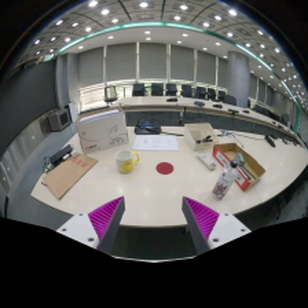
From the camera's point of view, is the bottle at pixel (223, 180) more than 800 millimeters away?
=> No
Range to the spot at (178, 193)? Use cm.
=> Roughly 48.3 centimeters
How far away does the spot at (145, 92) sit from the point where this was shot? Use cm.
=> Roughly 442.3 centimeters
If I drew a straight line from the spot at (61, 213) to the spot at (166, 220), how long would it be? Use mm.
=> Roughly 1578 millimeters
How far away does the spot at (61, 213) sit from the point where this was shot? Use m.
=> Roughly 1.058 meters
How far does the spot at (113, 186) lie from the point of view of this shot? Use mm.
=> Roughly 505 millimeters
